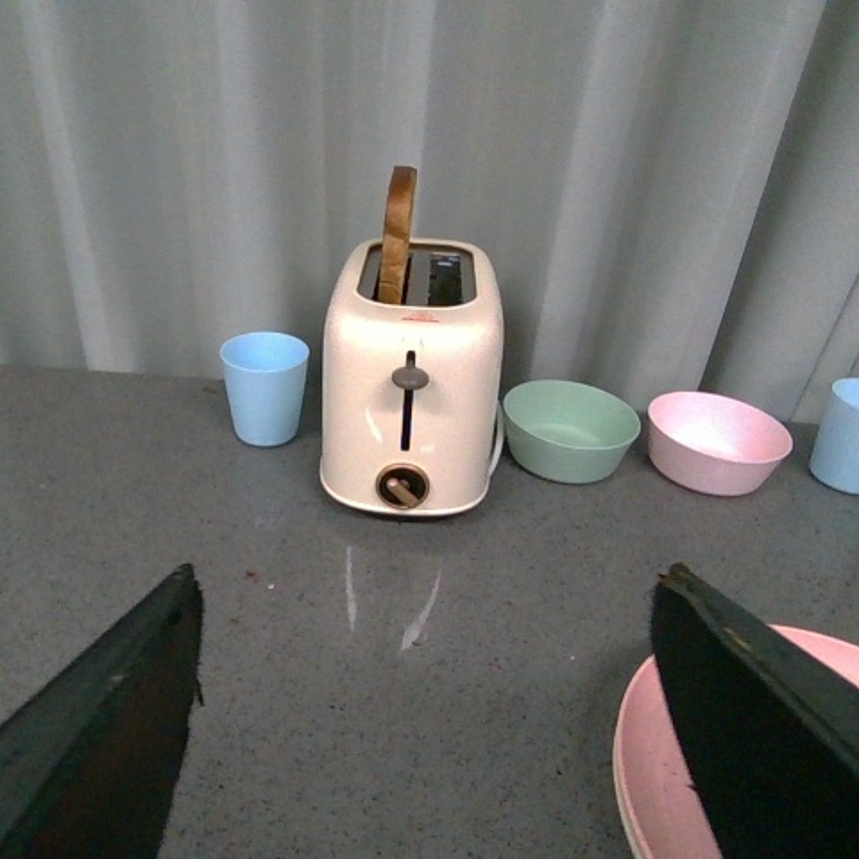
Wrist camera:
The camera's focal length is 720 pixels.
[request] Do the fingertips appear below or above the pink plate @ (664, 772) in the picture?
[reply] Above.
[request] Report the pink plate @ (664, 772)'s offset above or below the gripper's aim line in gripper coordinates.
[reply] 26.6 centimetres down.
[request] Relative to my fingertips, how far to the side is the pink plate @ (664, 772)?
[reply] 15.1 centimetres right.
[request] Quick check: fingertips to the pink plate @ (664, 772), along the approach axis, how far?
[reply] 15.6 centimetres.
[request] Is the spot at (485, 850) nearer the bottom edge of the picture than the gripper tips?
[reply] Yes.
